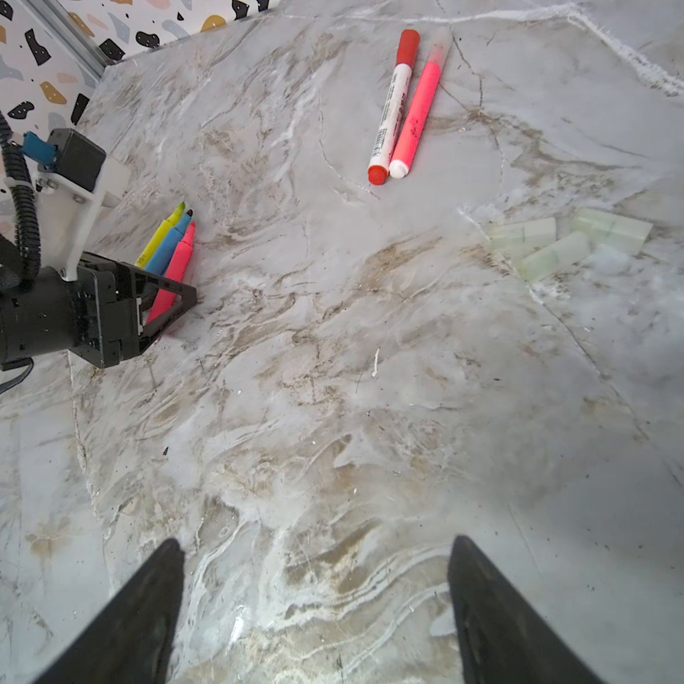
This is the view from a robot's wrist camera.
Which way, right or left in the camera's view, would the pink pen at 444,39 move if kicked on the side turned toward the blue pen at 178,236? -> right
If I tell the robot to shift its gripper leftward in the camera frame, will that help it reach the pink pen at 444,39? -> no
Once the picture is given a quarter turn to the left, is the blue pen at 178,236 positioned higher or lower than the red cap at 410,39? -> lower
